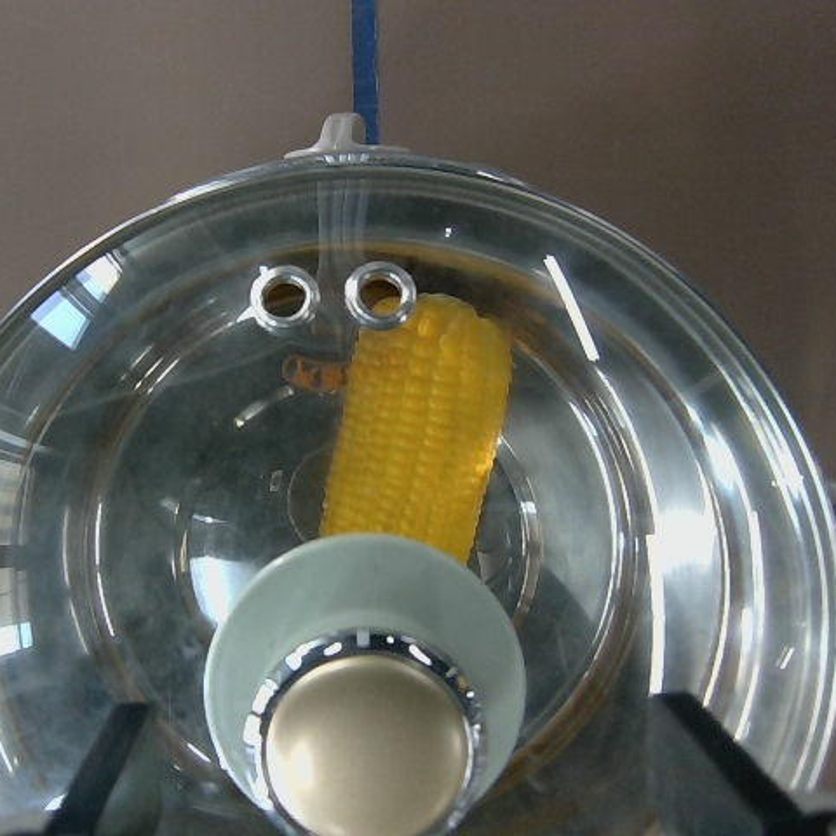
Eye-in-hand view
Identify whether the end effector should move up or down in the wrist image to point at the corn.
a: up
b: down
a: up
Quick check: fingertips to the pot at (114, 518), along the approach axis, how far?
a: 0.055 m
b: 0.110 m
b: 0.110 m
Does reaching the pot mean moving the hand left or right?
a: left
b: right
a: left
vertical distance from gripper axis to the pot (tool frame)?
Up 0.015 m.
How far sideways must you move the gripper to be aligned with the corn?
Right 0.015 m.
